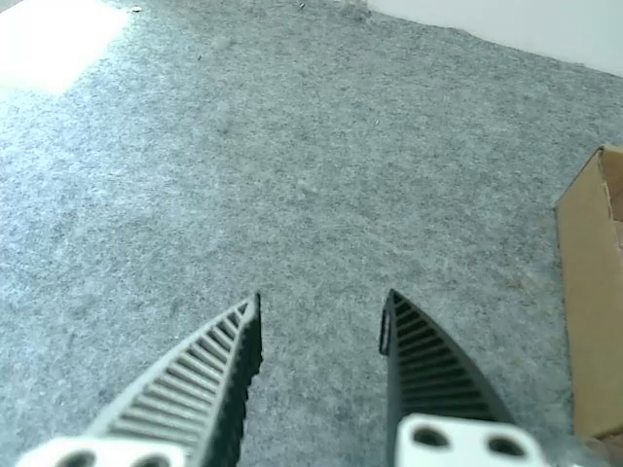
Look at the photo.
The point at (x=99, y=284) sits 0.229m from the camera.
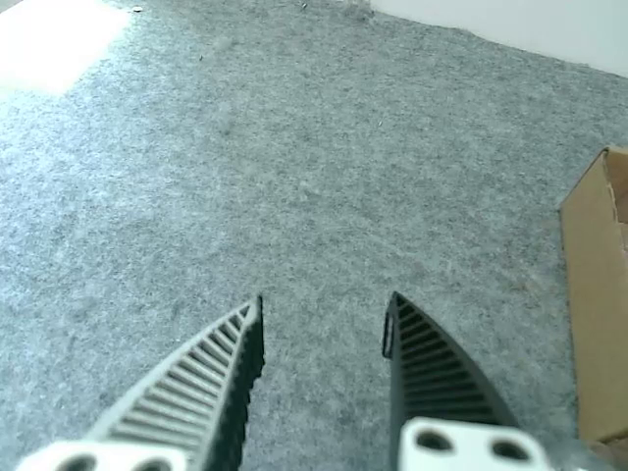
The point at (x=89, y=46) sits 0.372m from the camera.
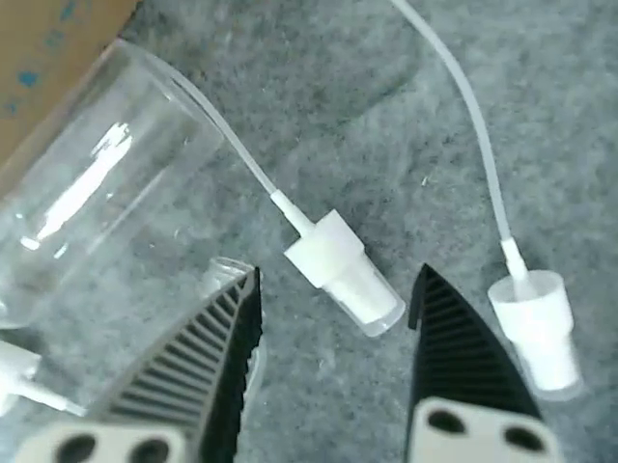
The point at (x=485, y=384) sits 0.085m from the camera.
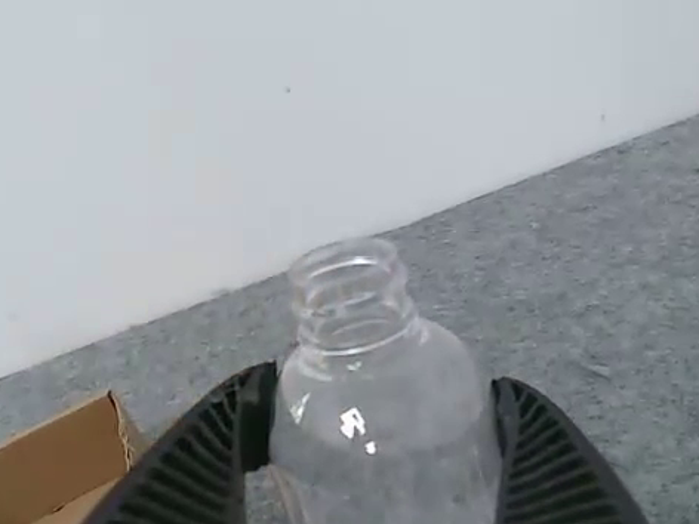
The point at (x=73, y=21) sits 0.399m from the camera.
